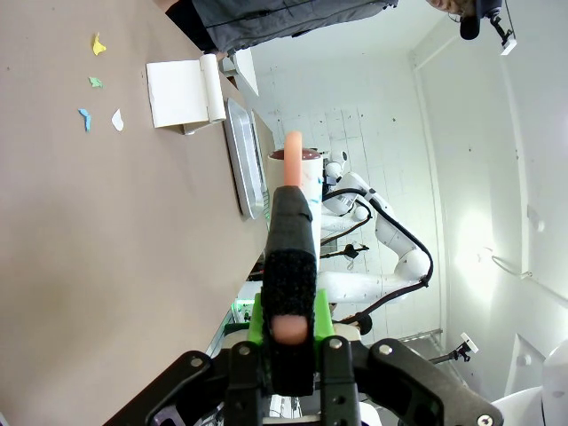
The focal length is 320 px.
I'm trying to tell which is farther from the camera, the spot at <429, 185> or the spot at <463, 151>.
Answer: the spot at <429, 185>
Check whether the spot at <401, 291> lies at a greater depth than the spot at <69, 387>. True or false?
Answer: true
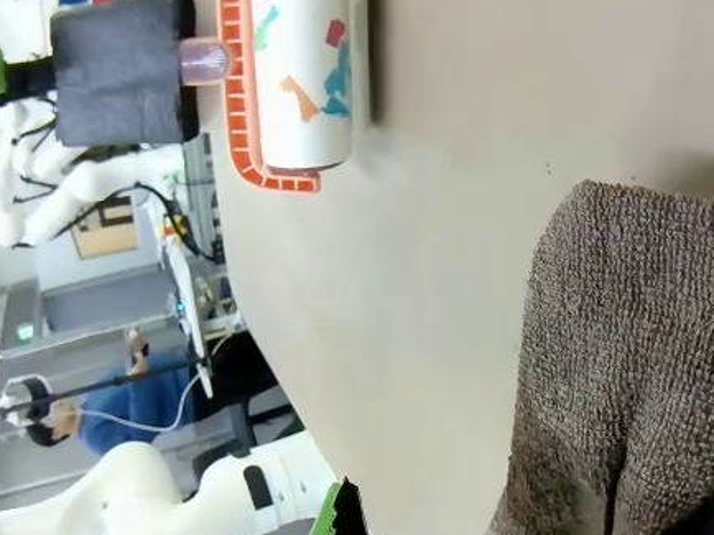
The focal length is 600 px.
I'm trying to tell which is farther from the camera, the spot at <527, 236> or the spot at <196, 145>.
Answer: the spot at <196, 145>
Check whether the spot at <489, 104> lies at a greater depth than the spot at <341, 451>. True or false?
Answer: false
